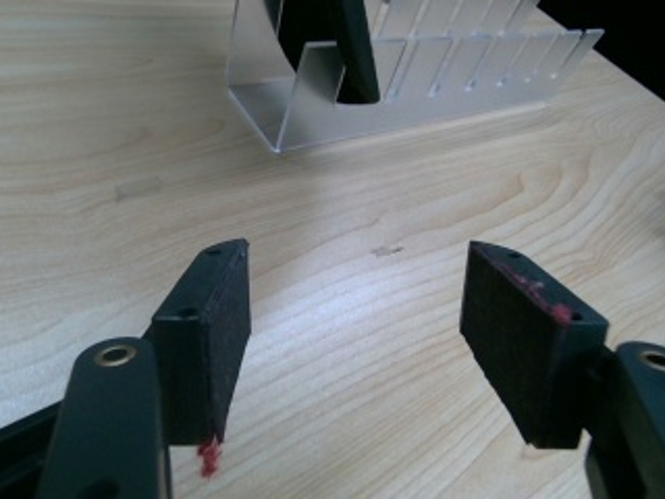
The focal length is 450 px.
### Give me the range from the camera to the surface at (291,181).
0.244 meters

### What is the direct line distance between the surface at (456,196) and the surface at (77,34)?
0.250 meters

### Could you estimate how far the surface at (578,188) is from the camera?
0.339 meters

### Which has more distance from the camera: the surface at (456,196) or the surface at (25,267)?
the surface at (456,196)

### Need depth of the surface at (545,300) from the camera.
0.078 meters

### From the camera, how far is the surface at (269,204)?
0.229 meters

